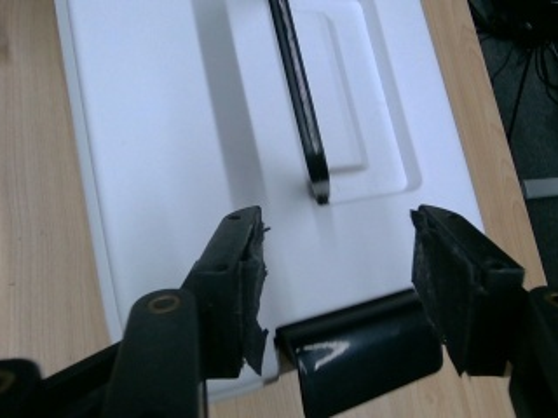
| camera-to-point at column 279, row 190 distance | 7.6 in |
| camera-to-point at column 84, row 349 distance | 10.0 in |
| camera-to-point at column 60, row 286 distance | 10.1 in |
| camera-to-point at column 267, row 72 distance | 8.0 in |
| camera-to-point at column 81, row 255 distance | 10.4 in |
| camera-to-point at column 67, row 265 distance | 10.2 in |
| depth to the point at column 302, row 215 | 7.6 in |
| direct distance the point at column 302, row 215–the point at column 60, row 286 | 6.9 in |
